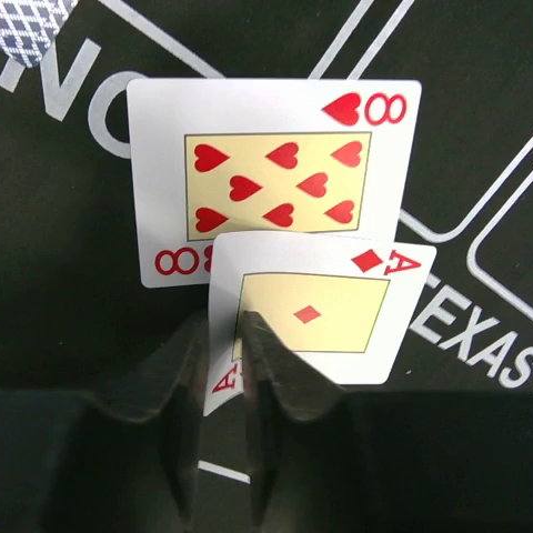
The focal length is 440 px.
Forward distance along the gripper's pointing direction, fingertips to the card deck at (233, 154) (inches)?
1.0 inches
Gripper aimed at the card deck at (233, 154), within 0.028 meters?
nope
